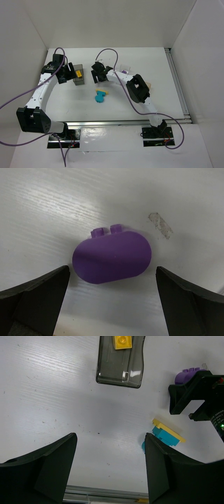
From this vantage point, how far off is the spot at pixel (x=167, y=238)? Reply in plain English. That's 14.6 cm.
From this vantage point, how far off is the purple brick seen at (x=112, y=256)? Reply in plain English. That's 11.7 cm.
From this vantage point, how far off is the spot at pixel (x=84, y=333)? Reply in plain English. That's 17.2 cm.
From this vantage point, how far off is the spot at pixel (x=126, y=270)? Reply in plain English. That's 12.0 cm.
From this vantage point, how far off is the spot at pixel (x=109, y=246)? Reply in plain English. That's 11.6 cm.
From this vantage point, how far off is the spot at pixel (x=36, y=226)? Reply in plain English. That's 14.4 cm.
